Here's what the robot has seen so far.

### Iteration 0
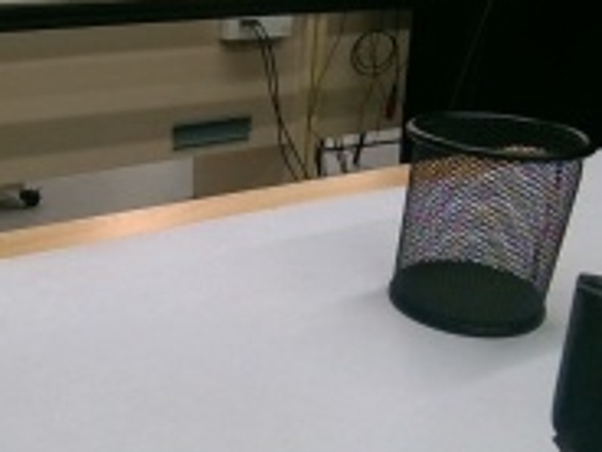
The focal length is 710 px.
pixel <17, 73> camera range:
138.6 cm.
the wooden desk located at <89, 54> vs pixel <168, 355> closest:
Pixel <168, 355>.

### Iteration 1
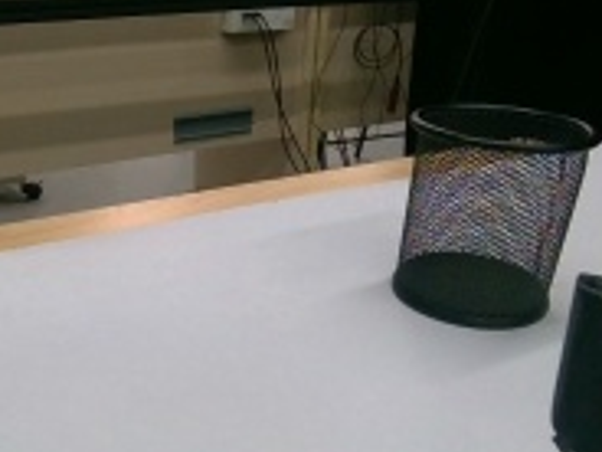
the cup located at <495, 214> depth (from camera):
36.9 cm.
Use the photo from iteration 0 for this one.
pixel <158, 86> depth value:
158.0 cm.
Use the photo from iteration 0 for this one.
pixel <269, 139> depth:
180.1 cm.
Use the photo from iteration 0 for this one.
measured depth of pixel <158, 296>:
40.0 cm.
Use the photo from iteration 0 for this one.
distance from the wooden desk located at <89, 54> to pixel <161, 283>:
117.1 cm.
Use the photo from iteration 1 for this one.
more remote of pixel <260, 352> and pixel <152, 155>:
Pixel <152, 155>.
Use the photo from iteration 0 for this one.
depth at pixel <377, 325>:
39.0 cm.
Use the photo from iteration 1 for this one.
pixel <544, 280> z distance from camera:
39.5 cm.
